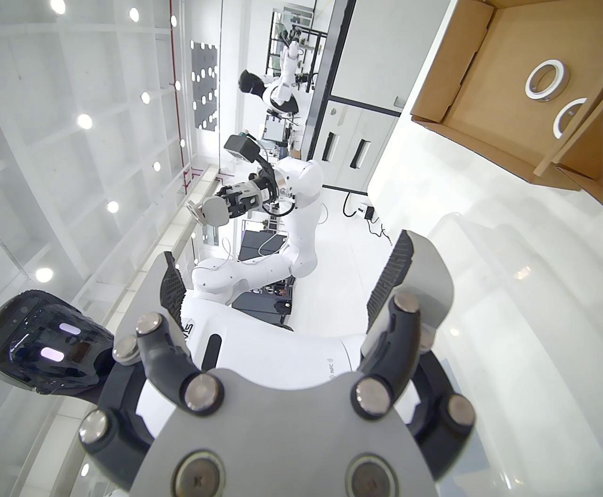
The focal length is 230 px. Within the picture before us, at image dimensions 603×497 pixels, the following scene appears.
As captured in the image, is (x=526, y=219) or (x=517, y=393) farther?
(x=526, y=219)

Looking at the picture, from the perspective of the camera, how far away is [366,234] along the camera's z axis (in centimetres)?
255.7

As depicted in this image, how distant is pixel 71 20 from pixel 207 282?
16.625ft

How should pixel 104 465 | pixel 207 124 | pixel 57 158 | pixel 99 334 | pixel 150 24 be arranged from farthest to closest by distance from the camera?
pixel 207 124 → pixel 150 24 → pixel 57 158 → pixel 99 334 → pixel 104 465

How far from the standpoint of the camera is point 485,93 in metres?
0.347

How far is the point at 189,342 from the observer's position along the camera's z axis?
379mm

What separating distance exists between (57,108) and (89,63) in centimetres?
99.6

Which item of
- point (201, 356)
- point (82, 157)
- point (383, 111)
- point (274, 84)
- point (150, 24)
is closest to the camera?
point (201, 356)

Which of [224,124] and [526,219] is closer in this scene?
[526,219]

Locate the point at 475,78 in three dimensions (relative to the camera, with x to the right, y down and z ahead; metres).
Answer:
(0.330, -0.287, 0.372)

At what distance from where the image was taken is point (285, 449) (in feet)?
0.153

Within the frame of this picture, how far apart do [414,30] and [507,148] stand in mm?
655

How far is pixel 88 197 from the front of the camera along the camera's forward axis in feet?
13.515

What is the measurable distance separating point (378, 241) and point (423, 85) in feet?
6.586

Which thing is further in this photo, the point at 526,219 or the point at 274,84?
the point at 274,84

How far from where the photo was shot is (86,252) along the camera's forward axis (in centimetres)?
425.9

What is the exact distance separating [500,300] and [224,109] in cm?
746.8

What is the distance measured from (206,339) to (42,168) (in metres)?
4.729

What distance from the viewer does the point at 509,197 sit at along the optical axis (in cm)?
29.5

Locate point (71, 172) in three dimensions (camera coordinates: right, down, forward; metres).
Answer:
(-3.725, -1.134, 3.694)

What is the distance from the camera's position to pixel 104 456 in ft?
0.159

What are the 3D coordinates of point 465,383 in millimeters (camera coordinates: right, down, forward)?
(256, 213, 311)

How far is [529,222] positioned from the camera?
26.3 cm
